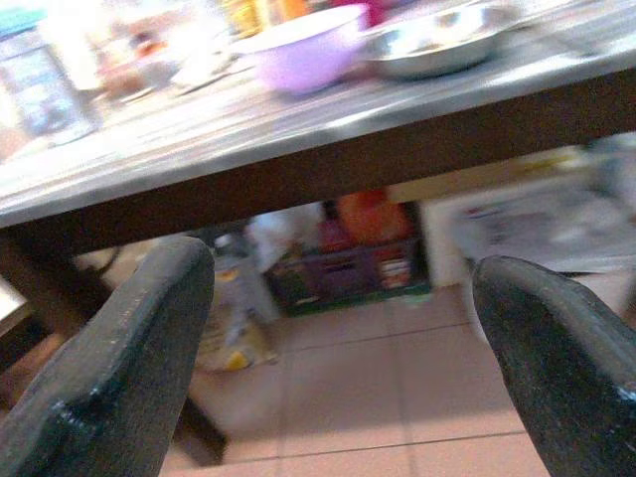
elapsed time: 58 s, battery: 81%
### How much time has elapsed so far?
So far, 58 seconds have elapsed.

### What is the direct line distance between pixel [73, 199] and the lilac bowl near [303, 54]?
11.2 inches

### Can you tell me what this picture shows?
It is a blurry, tilted view of a table with bowls and other items on top, a tiled floor and stored things underneath, and two dark gripper fingers in front.

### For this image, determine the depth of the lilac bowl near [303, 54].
15.7 inches

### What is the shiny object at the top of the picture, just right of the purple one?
It is a shallow metal bowl.

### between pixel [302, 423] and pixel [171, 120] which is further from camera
pixel [302, 423]

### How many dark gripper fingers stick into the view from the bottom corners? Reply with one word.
Two

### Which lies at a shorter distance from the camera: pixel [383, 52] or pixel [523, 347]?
pixel [523, 347]

